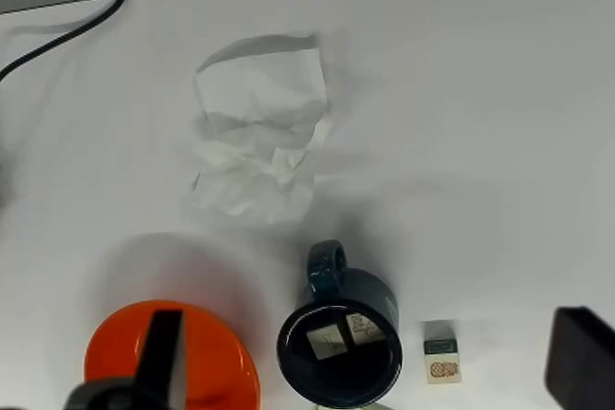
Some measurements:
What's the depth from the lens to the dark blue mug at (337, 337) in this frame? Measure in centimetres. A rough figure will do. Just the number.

60

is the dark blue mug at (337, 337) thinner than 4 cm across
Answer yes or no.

no

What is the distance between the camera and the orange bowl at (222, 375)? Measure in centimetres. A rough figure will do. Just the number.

67

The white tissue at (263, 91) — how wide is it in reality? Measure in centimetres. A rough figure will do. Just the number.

11

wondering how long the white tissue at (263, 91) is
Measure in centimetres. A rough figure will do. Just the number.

16

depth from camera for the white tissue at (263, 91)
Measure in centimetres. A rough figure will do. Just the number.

57

